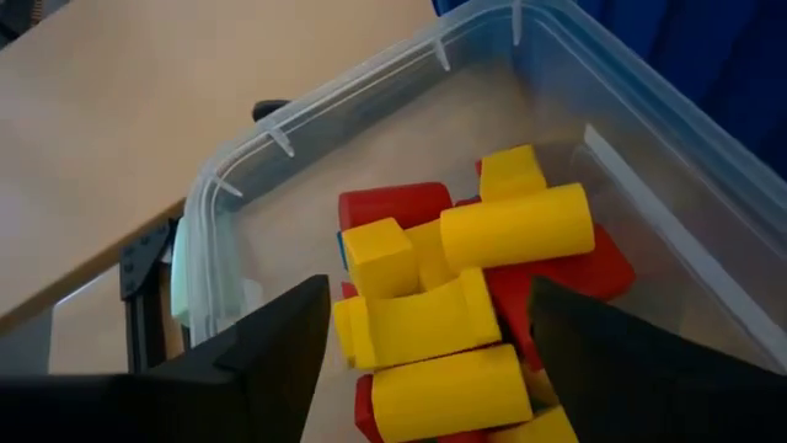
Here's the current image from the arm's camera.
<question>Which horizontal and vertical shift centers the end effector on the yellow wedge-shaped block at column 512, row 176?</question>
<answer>Jog 4.4 centimetres right and 1.2 centimetres up.</answer>
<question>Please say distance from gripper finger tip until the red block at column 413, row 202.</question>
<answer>That's about 10.7 centimetres.</answer>
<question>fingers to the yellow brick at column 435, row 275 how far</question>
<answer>It's 7.7 centimetres.</answer>
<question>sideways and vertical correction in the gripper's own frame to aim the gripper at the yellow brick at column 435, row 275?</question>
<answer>It's 0.8 centimetres right and 3.0 centimetres down in the gripper's frame.</answer>
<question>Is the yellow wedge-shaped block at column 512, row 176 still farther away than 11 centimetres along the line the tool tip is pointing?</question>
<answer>nope</answer>
